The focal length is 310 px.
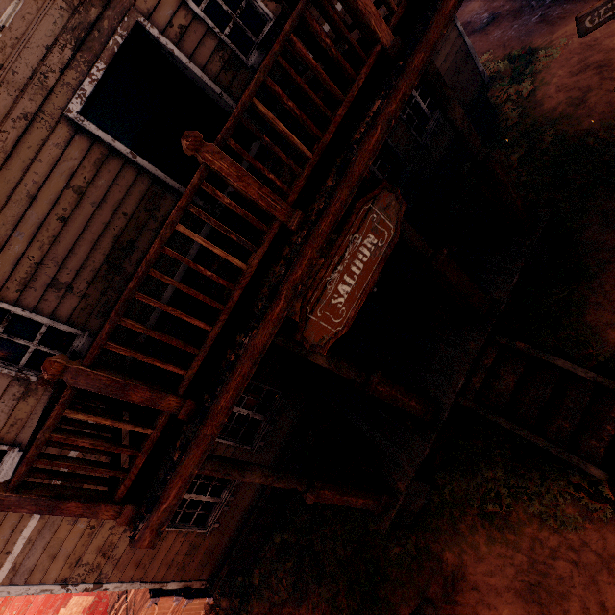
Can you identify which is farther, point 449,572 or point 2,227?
point 449,572

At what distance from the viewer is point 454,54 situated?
283 inches

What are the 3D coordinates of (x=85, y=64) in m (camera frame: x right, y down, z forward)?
(-3.02, -3.29, 4.17)

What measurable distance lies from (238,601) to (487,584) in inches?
222

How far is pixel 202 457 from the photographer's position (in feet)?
8.79

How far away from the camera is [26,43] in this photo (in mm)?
3865

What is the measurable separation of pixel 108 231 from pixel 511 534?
7500 mm

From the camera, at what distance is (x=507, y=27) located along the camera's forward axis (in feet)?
32.8

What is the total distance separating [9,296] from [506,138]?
1085cm

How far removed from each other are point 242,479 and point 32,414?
3690 millimetres

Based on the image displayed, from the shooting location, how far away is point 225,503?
6680 millimetres

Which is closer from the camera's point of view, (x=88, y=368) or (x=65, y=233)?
(x=88, y=368)

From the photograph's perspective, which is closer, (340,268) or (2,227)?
(340,268)

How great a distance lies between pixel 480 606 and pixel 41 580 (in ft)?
23.4

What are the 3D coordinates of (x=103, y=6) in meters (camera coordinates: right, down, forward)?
(-2.74, -4.05, 4.13)

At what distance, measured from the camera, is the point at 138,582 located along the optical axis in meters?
6.18

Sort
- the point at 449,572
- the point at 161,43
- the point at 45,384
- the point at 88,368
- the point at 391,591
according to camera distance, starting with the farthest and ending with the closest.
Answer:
1. the point at 391,591
2. the point at 449,572
3. the point at 161,43
4. the point at 45,384
5. the point at 88,368

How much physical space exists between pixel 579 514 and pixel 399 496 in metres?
2.32

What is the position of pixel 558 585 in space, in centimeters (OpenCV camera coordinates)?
(321, 356, 393)

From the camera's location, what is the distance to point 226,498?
669 centimetres

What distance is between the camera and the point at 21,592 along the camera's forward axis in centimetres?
518

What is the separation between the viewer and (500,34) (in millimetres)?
10133

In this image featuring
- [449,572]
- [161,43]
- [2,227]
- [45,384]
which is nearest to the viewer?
[45,384]
